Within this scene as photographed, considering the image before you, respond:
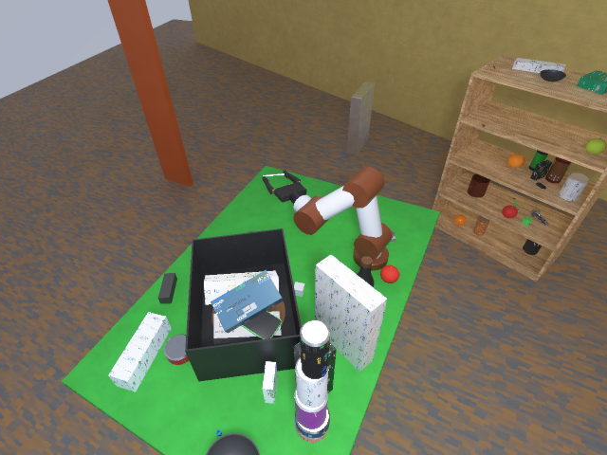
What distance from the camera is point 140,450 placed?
1490 mm

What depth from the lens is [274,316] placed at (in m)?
1.076

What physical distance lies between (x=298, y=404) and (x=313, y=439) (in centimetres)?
15.3

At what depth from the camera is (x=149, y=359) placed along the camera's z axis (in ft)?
3.518

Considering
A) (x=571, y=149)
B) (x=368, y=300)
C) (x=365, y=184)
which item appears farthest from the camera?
(x=571, y=149)

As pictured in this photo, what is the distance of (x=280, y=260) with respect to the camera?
1353mm

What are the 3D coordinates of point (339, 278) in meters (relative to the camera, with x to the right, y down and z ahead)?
(0.084, 0.125, 0.947)

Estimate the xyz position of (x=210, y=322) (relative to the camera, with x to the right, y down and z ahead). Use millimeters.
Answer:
(-298, 303, 1187)

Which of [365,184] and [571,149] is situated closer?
[365,184]

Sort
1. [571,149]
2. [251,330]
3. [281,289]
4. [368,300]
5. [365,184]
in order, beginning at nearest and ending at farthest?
[368,300], [251,330], [365,184], [281,289], [571,149]

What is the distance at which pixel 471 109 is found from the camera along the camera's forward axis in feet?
6.507

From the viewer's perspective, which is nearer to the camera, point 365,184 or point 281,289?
point 365,184

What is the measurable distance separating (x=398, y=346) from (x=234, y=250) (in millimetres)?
996

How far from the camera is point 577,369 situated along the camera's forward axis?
69.62 inches

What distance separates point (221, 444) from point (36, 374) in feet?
4.432

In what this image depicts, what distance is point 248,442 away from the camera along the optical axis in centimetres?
90.7

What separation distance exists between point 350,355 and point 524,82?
1405 mm

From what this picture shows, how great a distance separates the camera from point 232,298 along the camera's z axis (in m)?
1.035

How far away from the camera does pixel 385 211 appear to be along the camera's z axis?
1.564 meters

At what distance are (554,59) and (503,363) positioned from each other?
5.871ft

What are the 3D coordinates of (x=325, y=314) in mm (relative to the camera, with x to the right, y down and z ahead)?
(59, 242, 1073)

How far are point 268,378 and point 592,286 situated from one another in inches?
75.12
